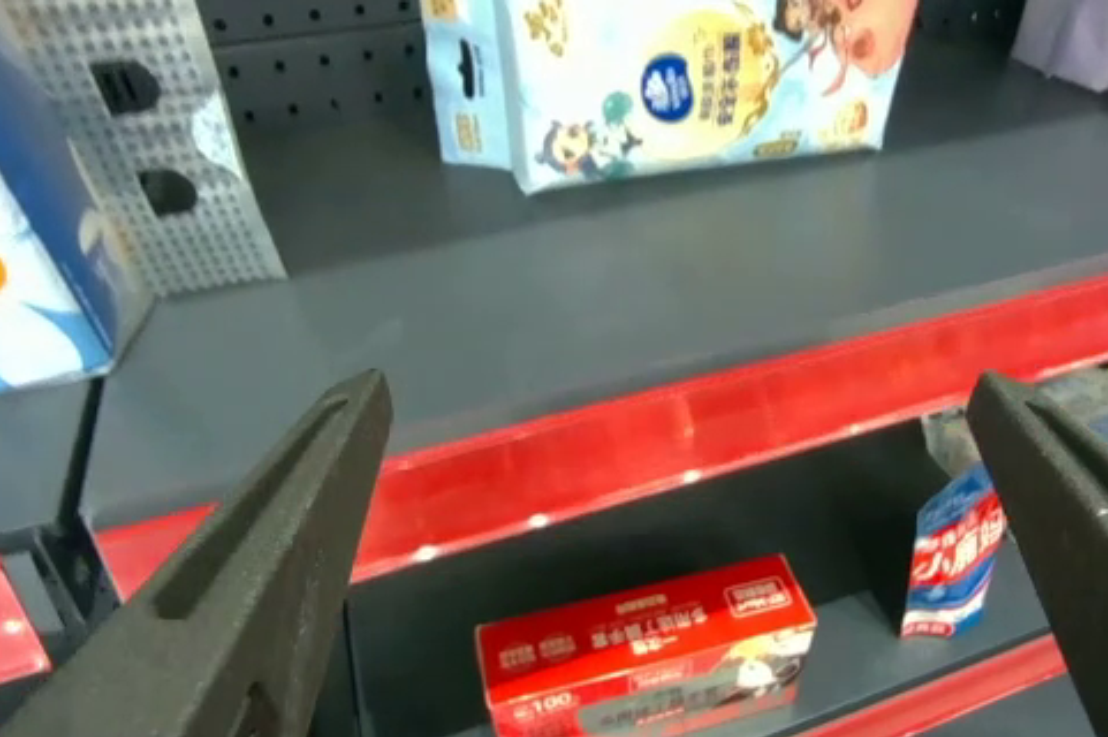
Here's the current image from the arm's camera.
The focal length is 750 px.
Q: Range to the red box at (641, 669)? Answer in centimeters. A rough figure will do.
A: Approximately 52cm.
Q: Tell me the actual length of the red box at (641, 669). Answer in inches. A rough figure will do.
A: Approximately 9in.
